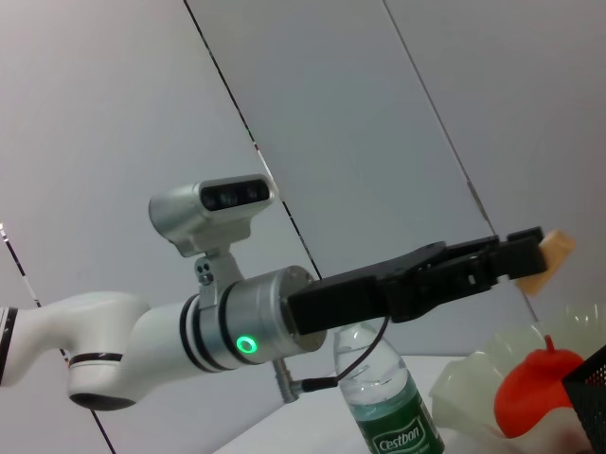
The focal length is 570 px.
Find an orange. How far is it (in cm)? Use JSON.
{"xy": [536, 390], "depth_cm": 44.9}
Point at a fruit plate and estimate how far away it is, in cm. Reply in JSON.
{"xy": [473, 392], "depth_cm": 54.9}
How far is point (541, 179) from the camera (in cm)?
55.2
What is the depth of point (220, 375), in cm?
88.6
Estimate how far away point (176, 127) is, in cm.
92.5
